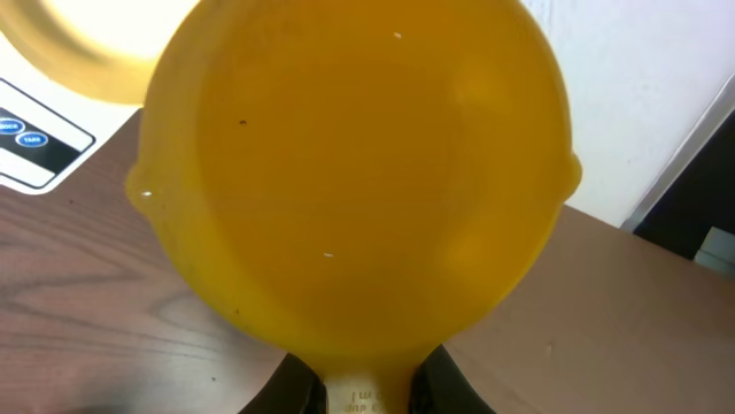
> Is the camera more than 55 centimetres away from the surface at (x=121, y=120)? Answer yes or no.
No
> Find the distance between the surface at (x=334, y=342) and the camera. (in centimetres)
7.7 centimetres
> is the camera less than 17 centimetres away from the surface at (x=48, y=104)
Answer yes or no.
No
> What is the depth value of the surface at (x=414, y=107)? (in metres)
0.078 metres
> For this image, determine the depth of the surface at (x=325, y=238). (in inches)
3.1 inches
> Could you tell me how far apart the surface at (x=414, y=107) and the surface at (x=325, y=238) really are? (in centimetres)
3.3 centimetres
